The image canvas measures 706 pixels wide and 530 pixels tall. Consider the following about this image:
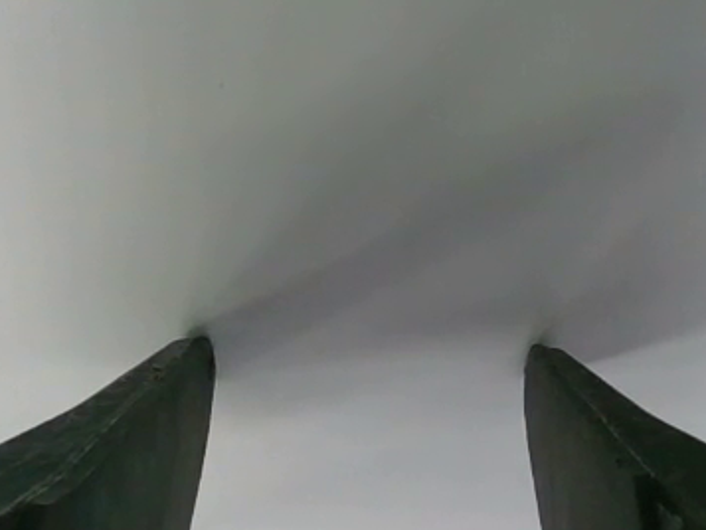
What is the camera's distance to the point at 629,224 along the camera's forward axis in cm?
13.2

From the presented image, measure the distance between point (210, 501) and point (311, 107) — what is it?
0.099 metres

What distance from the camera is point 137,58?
0.374ft

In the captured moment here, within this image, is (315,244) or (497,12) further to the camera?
(315,244)

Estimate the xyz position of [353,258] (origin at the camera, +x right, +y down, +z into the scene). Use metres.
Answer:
(0.000, -0.001, 0.137)

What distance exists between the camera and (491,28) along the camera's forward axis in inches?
4.36

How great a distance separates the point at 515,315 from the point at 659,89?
0.046 m

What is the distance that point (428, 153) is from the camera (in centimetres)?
12.4

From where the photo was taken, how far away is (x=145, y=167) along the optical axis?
0.413ft

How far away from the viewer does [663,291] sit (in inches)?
5.55

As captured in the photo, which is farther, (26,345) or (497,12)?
(26,345)

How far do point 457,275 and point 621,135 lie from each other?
0.035m

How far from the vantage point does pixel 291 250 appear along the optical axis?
136 millimetres

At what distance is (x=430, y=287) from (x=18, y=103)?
0.068m

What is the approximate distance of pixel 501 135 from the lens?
0.121 meters

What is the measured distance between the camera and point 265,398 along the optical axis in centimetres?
16.0

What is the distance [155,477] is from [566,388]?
0.057m

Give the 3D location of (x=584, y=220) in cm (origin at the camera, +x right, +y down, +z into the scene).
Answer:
(3.6, -0.7, 13.1)

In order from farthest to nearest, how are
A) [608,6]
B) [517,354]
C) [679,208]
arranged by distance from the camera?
[517,354] > [679,208] > [608,6]

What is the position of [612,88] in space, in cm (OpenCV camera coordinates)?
(3.6, -2.4, 11.6)

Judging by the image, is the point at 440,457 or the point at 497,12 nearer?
the point at 497,12

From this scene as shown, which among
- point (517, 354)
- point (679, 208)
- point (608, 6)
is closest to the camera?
point (608, 6)
